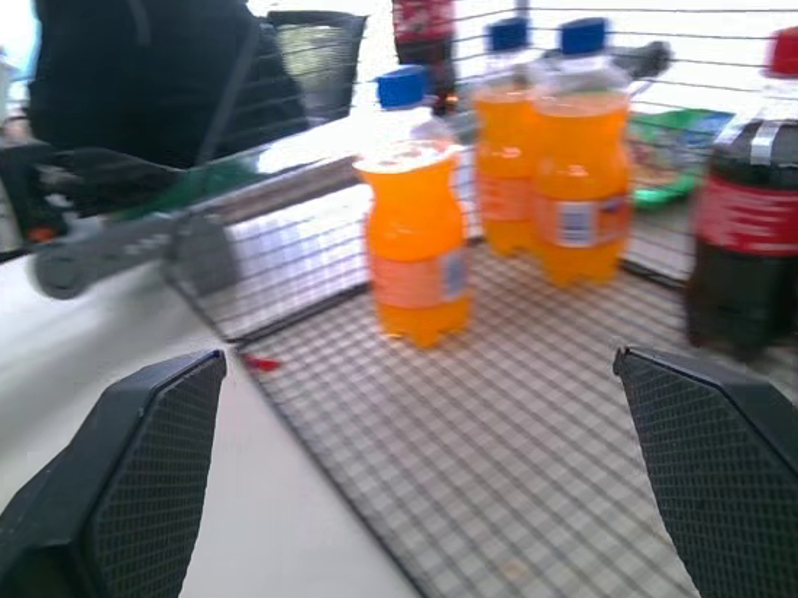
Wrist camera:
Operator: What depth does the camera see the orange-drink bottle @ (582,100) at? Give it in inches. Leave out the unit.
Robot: 13.2
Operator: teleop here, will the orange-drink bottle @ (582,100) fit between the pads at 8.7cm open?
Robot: Yes.
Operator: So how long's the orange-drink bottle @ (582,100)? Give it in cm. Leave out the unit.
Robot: 15.5
